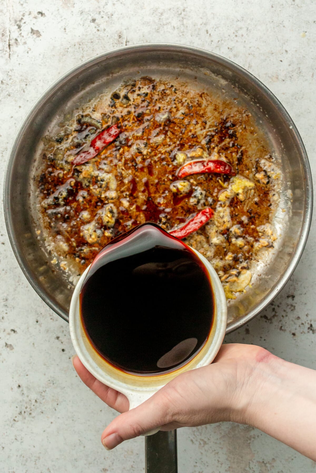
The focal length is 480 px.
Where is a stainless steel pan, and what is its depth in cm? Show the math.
Pixel: (108, 79)
Opposite edges: (11, 155), (307, 167)
Apparent size = √((307 - 11)² + (167 - 155)²) = 296 px
Actual size ≈ 27.5 cm
Depth = focal length · actual size / apparent size = 480 · 27.5 / 296 = 44.6 cm
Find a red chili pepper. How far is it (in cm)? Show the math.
Pixel: (205, 167)
Opposite edges: (177, 170), (231, 166)
Apparent size = √((231 - 177)² + (170 - 166)²) = 54 px
Actual size ≈ 5.0 cm
Depth = focal length · actual size / apparent size = 480 · 5.0 / 54 = 44.4 cm
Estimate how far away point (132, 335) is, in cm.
36.0
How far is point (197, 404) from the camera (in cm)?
31.9
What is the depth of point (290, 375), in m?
0.340
